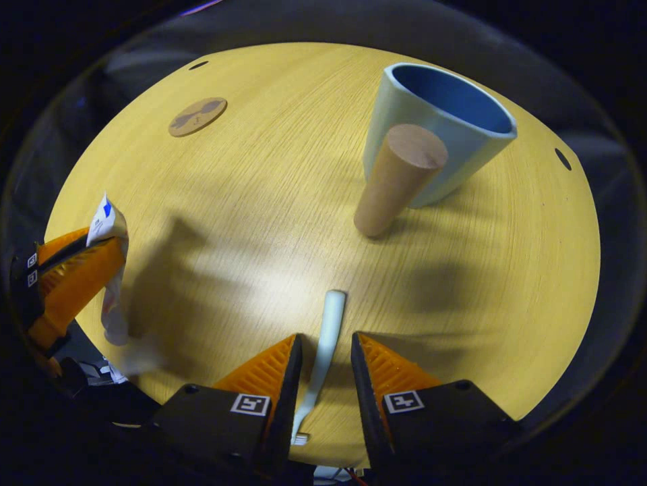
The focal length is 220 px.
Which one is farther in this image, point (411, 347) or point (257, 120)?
point (257, 120)

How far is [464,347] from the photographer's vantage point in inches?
5.02

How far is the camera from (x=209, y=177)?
16.6cm

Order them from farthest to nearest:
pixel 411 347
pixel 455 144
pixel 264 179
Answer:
1. pixel 264 179
2. pixel 411 347
3. pixel 455 144

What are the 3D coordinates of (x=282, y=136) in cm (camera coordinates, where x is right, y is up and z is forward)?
(-3.7, 11.0, 17.3)

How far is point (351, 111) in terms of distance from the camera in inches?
7.08

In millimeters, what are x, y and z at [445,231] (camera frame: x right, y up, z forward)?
(96, 11, 150)

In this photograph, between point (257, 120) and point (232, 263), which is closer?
point (232, 263)

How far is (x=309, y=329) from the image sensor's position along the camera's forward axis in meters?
0.136

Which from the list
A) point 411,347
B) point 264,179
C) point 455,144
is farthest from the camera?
point 264,179

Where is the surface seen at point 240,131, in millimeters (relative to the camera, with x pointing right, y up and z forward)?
(-83, 125, 177)

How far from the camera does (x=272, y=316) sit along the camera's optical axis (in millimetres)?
138

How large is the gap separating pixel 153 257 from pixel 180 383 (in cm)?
13.4

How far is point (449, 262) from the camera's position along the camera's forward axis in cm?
14.4

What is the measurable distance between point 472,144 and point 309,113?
6.57 inches

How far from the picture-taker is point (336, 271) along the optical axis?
145 millimetres

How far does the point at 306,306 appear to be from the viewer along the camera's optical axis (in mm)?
140

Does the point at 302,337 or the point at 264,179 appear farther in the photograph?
the point at 264,179

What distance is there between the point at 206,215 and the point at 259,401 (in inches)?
6.03

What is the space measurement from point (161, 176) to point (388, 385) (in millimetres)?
270

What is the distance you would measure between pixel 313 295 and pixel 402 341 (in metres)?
0.074

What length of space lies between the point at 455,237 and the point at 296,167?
142mm

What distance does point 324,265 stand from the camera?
5.75 inches
